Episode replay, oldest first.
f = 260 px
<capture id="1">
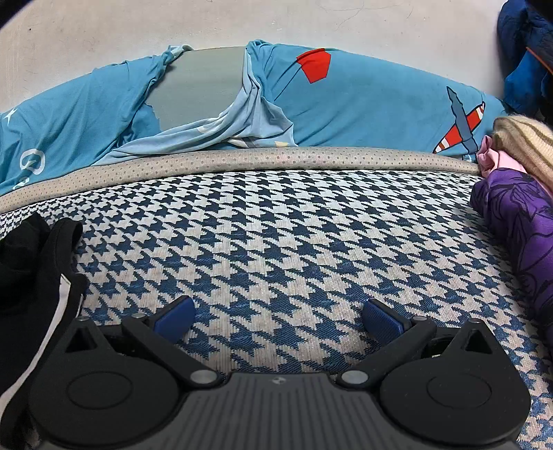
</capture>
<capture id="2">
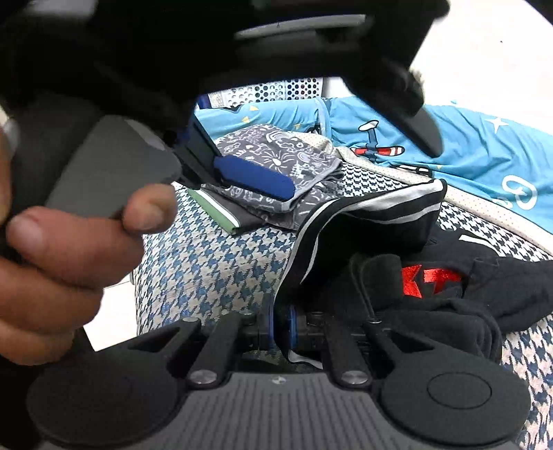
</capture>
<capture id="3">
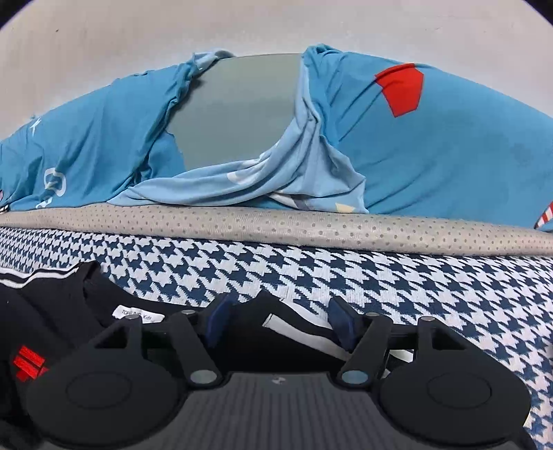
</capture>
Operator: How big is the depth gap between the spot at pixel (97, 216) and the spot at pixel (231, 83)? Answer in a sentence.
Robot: The depth gap between the spot at pixel (231, 83) and the farther spot at pixel (97, 216) is 36 mm.
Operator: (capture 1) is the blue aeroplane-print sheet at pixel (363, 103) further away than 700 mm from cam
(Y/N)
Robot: N
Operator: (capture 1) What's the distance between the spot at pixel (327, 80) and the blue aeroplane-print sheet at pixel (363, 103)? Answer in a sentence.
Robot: A straight line from the spot at pixel (327, 80) to the blue aeroplane-print sheet at pixel (363, 103) would be 60 mm long.
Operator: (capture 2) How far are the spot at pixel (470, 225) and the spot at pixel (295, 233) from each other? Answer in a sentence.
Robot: In the real scene, the spot at pixel (470, 225) and the spot at pixel (295, 233) are separated by 269 mm, point to point.
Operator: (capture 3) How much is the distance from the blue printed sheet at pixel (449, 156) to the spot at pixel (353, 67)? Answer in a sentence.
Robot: The distance of the blue printed sheet at pixel (449, 156) from the spot at pixel (353, 67) is about 124 mm.
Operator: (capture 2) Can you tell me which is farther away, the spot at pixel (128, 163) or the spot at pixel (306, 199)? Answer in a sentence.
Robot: Between the spot at pixel (128, 163) and the spot at pixel (306, 199), the object deeper in the scene is the spot at pixel (306, 199).
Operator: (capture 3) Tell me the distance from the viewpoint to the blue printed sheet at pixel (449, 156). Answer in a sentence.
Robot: As far as I can tell, the blue printed sheet at pixel (449, 156) is 200 mm from the camera.
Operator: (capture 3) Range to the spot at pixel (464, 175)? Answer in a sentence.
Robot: The spot at pixel (464, 175) sits 202 mm from the camera.
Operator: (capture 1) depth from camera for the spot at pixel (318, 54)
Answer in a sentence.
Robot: From the lens, the spot at pixel (318, 54) is about 286 mm away.
